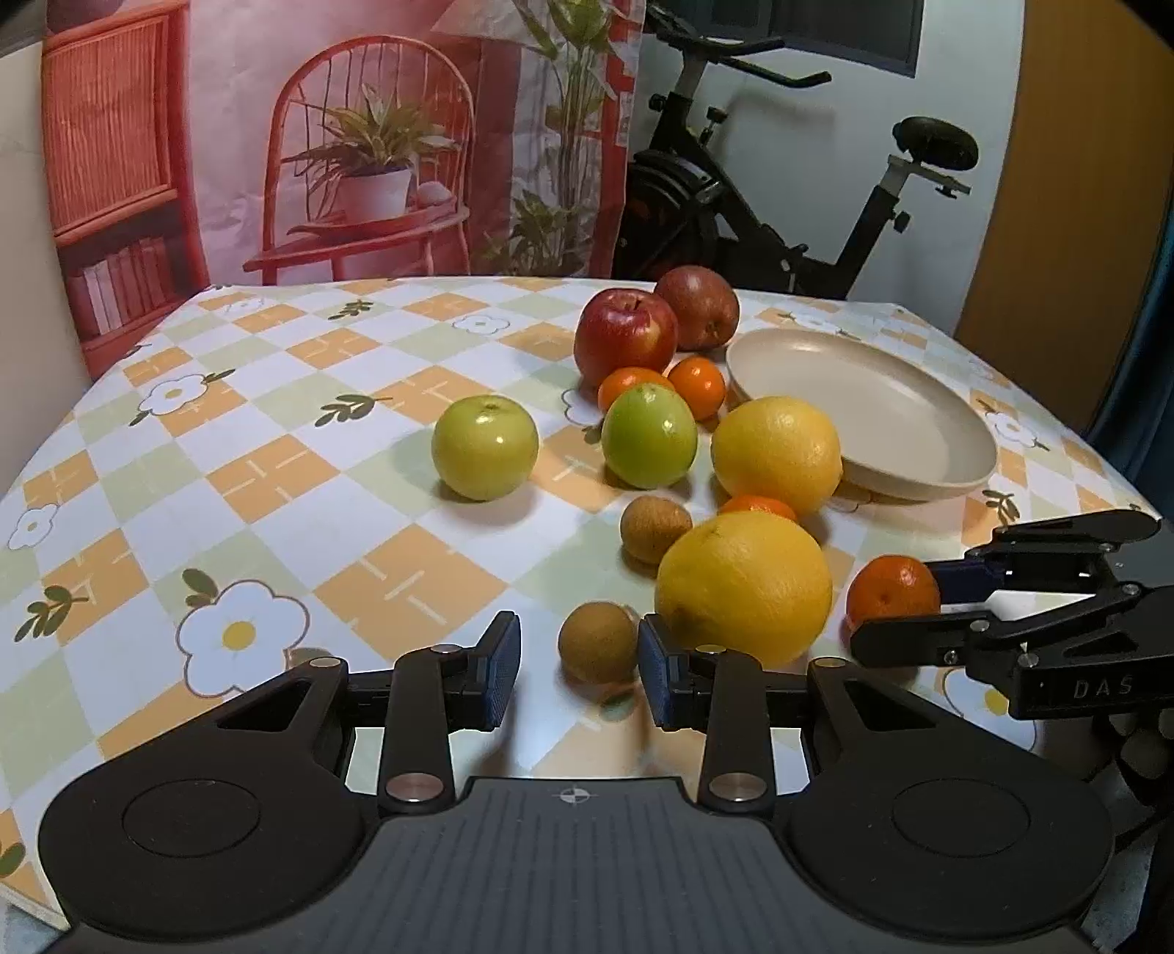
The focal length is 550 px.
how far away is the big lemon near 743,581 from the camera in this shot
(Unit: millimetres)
151 mm
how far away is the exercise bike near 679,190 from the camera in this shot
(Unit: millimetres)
1231 mm
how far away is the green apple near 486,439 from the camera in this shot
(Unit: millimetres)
222 mm
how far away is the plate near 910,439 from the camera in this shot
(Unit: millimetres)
321 mm
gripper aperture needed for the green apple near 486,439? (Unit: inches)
1.8 in
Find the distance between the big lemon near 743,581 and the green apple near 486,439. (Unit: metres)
0.120 m
